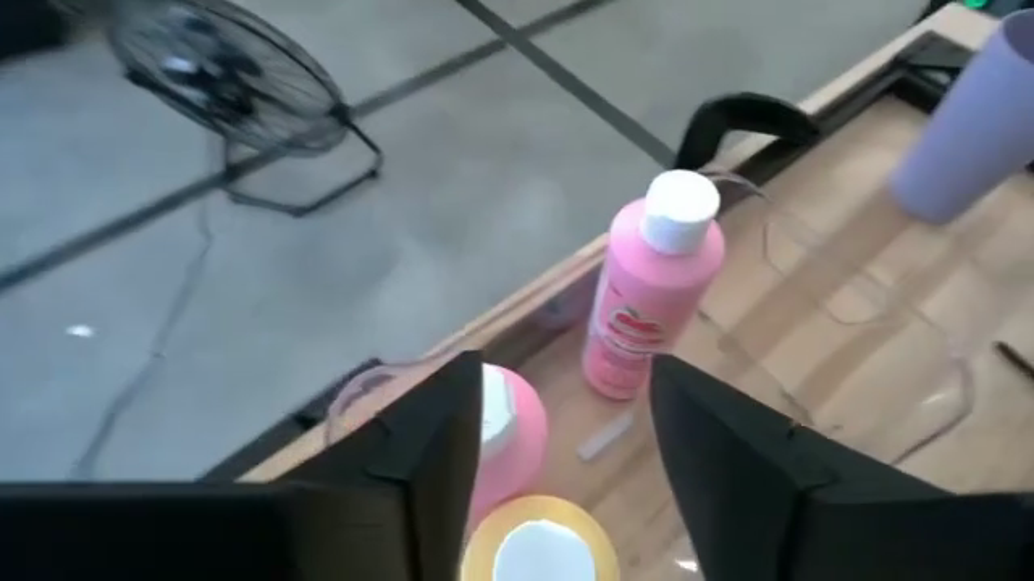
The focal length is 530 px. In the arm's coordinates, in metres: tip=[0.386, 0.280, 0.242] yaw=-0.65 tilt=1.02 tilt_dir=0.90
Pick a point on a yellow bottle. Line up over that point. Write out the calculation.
Yellow bottle: pixel (538, 547)
Going straight down, the gripper lands at: (545, 498)
Error right in the picture ≈ -0.004 m
Error up in the picture ≈ -0.019 m
Picture right, in the arm's axes = (cos(yaw), sin(yaw)) = (cos(-0.65), sin(-0.65)) = (0.796, -0.605)
Picture up, in the arm's axes = (-sin(yaw), cos(yaw)) = (0.605, 0.796)
Move = error right × picture right + error up × picture up = -0.004 × (0.796, -0.605) + (-0.019) × (0.605, 0.796) = (-0.015, -0.013) m
Goal = tip + move = (0.386, 0.280) + (-0.015, -0.013) = (0.371, 0.267) m
Distance to move = √((-0.015)² + (-0.013)²) = 0.01985 m
Lined up already (within 0.02 m)? 0.01985 < 0.02, so yes
